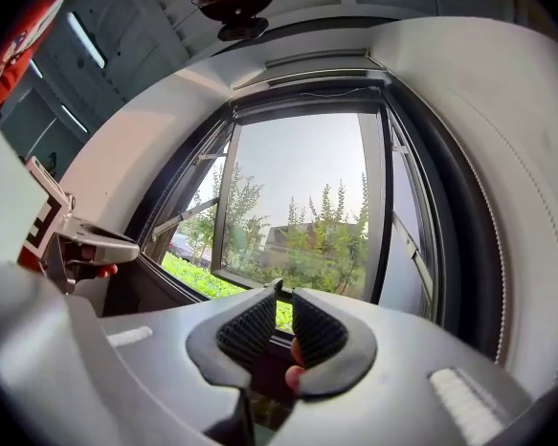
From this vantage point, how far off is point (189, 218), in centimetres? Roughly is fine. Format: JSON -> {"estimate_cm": 52}
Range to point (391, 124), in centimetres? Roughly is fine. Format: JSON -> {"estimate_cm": 36}
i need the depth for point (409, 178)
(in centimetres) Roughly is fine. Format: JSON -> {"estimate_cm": 30}
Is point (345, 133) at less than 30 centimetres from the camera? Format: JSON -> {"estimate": false}
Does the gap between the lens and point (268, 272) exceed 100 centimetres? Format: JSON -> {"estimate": false}
